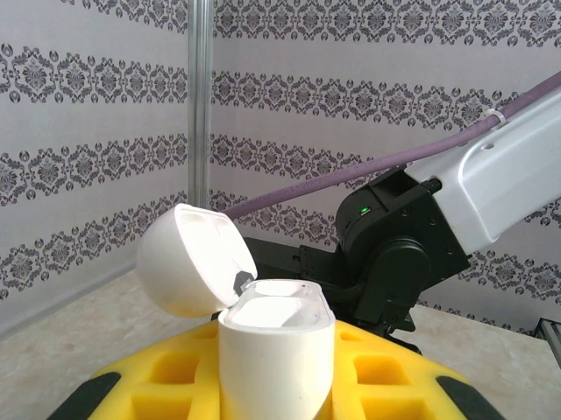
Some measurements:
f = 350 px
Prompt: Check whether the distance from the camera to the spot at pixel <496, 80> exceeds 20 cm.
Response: Yes.

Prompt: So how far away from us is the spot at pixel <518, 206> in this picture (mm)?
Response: 196 mm.

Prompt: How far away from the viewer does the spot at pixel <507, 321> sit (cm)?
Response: 62.9 cm.

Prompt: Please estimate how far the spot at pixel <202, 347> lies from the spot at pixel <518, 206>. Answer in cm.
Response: 20.2 cm.

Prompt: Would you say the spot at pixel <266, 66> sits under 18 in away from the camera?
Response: No.

